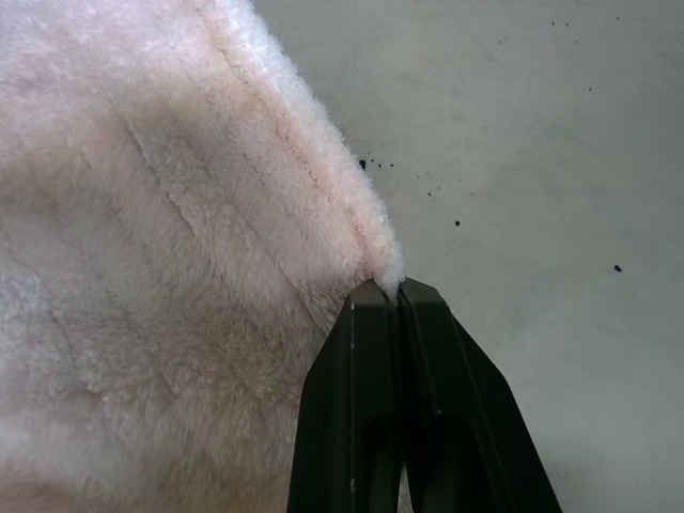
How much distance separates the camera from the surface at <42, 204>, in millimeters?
Looks like 95 mm.

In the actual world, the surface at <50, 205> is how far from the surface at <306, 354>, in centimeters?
The distance is about 6.7 cm.

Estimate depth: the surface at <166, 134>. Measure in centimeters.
I'd say 10.3 cm.

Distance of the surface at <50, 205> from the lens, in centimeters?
Looks like 9.5 cm.

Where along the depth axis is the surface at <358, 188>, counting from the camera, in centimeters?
Maybe 10.0 cm.

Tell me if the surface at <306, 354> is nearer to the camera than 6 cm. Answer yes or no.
No

